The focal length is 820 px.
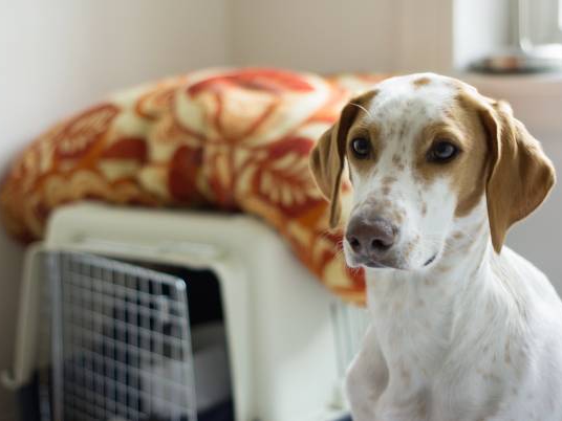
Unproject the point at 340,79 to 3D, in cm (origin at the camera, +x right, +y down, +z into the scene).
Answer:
(13, -30, 186)

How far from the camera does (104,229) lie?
164cm

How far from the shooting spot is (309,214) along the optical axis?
133 cm

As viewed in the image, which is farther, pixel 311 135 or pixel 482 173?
pixel 311 135

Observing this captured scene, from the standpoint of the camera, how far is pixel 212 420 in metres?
1.54

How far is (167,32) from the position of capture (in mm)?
2131

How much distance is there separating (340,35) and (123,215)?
762mm

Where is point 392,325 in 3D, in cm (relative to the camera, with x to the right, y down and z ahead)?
(13, 13, 94)

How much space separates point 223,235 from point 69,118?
1.93 feet

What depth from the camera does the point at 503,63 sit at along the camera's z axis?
1.69 metres

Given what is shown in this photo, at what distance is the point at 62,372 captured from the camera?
181 cm

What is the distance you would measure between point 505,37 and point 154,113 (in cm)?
85

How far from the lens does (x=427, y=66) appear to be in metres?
1.80

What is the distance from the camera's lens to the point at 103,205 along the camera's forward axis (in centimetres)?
170

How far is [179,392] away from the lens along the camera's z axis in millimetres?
1562

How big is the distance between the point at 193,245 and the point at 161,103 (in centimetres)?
32

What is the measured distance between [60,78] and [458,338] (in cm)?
134

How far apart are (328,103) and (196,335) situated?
623 millimetres

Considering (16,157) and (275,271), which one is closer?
(275,271)

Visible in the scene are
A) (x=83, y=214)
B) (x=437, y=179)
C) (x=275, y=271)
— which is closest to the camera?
(x=437, y=179)

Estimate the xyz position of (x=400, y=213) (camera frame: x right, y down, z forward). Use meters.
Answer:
(0.12, 0.00, 0.82)

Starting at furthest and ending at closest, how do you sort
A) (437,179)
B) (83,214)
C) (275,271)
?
(83,214) > (275,271) > (437,179)

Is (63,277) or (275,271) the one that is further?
(63,277)
